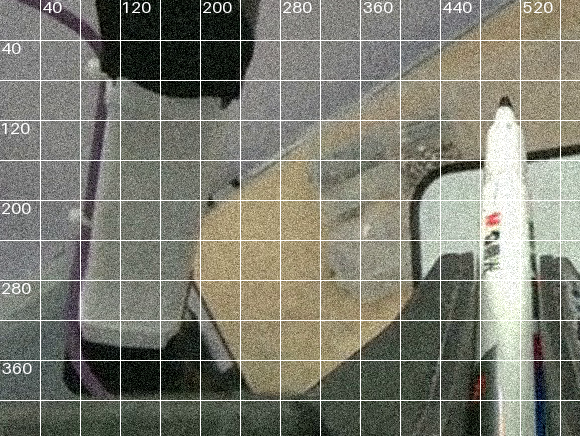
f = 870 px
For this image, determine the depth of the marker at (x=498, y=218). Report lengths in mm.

Close to 145 millimetres.

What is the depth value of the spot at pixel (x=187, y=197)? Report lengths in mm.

Its depth is about 477 millimetres.

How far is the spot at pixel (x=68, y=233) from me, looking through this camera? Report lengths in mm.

Around 899 millimetres.

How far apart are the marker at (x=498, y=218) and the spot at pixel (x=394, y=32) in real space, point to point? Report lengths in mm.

The distance is about 786 millimetres.

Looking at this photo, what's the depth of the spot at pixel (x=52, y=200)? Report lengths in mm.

Close to 893 millimetres.

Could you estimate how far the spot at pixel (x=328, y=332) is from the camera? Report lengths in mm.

Its depth is about 687 millimetres.

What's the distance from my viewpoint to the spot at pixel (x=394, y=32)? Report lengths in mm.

Looks like 904 millimetres.

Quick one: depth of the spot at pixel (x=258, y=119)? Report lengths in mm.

Estimated at 900 millimetres.

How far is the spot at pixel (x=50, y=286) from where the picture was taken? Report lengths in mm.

Estimated at 891 millimetres.

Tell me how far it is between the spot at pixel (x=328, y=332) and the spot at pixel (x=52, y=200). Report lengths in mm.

About 335 millimetres apart.

